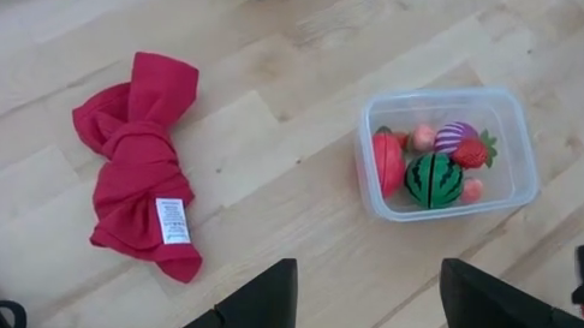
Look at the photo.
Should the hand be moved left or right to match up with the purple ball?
Right

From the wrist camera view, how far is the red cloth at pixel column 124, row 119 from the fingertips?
34 cm

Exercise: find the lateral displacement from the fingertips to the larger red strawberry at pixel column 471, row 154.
Right by 13 cm

